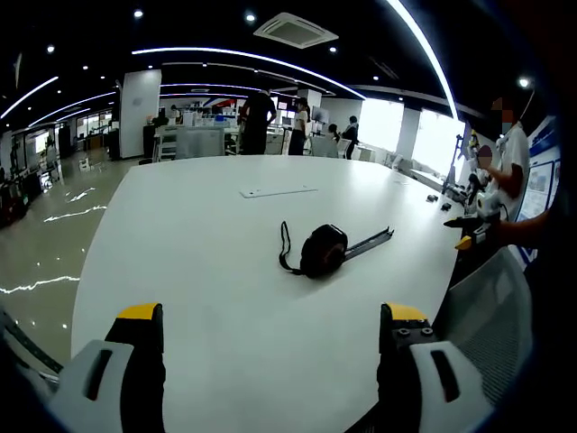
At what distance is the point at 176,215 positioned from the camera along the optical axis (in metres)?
0.437

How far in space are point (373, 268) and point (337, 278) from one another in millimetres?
99

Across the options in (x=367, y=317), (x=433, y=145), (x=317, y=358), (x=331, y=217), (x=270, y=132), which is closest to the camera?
(x=317, y=358)

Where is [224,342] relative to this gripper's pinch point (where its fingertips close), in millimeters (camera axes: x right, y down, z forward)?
(-73, 95, 83)

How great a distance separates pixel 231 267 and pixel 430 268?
484 millimetres

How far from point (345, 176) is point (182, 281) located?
39.87 inches

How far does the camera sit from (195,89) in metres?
5.105

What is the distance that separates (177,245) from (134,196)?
1.110 feet

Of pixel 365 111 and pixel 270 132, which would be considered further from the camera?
pixel 365 111

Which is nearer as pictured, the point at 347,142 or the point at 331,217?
the point at 331,217

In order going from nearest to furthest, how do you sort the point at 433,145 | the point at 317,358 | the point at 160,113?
1. the point at 317,358
2. the point at 433,145
3. the point at 160,113

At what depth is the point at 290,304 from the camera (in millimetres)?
268

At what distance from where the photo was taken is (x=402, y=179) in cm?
142.8

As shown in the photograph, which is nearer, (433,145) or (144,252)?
(144,252)

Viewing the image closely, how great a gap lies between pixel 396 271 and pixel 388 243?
123 mm

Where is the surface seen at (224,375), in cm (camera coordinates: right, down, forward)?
(-6.3, 17.8, 15.8)

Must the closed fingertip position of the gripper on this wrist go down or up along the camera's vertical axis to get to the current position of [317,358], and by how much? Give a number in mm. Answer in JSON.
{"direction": "down", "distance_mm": 116}

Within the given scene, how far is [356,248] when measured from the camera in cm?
40.8

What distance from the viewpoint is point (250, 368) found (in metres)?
0.173

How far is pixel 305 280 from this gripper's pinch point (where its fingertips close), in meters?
0.209

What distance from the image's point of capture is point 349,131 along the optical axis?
3995 millimetres

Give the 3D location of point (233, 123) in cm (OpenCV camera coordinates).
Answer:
(-115.0, -247.7, 428.9)

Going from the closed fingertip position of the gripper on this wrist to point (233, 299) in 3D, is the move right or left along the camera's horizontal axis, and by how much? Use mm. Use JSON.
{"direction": "left", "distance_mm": 71}

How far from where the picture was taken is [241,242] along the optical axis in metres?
0.384

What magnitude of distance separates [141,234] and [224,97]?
7.047 meters

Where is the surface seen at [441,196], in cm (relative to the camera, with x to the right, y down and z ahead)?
(152.5, -23.3, 130.0)

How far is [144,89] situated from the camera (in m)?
3.205
